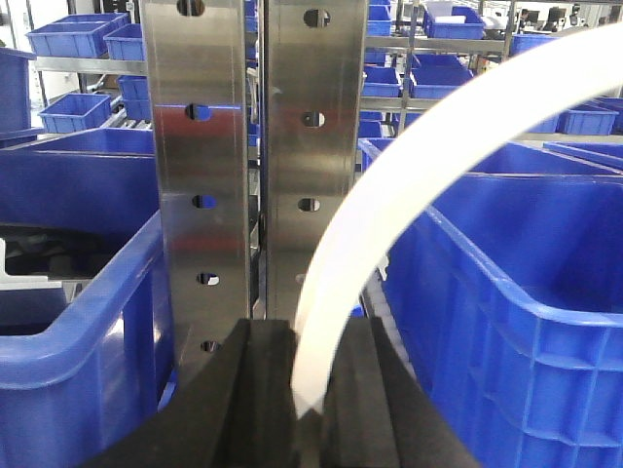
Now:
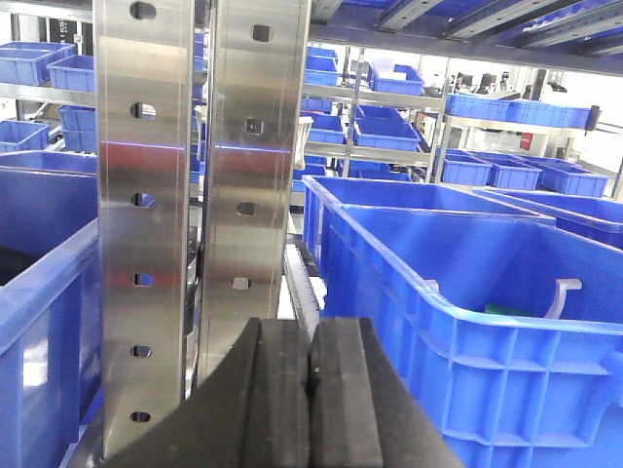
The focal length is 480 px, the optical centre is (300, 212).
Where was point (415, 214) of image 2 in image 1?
[481, 179]
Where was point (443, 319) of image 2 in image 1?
[524, 316]
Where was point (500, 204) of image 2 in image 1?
[576, 161]
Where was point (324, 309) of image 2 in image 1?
[386, 281]
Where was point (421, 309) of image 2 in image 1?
[497, 300]
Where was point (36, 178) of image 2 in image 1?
[102, 162]
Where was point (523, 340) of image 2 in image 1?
[616, 340]
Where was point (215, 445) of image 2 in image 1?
on the gripper
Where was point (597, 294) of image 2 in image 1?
out of view
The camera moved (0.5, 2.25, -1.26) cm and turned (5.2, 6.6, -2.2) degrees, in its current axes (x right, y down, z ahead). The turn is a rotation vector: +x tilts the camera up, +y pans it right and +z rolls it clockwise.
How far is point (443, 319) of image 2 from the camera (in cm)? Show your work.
Match in image 1: (524, 316)
Lens distortion: small
Corrected for the turn = (524, 316) rotated by (-5.2, -6.6, 2.2) degrees = (460, 364)
Shift in y = 364 − 319 = 45 px
Pixels from centre = 364 − 212 = 152 px
Depth = (focal length × move down − pixels from centre × move ahead) / shift = (480 × 2.25 − 152 × (-1.26)) / 45 = (1080 − (-191.52)) / 45 = 1271.52 / 45 = 28.3 cm
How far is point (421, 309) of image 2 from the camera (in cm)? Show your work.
Match in image 1: (497, 300)
Lens distortion: small
Corrected for the turn = (497, 300) rotated by (-5.2, -6.6, 2.2) degrees = (434, 348)
Shift in y = 348 − 309 = 39 px
Pixels from centre = 348 − 212 = 136 px
Depth = (focal length × move down − pixels from centre × move ahead) / shift = (480 × 2.25 − 136 × (-1.26)) / 39 = (1080 − (-171.36)) / 39 = 1251.36 / 39 = 32.1 cm
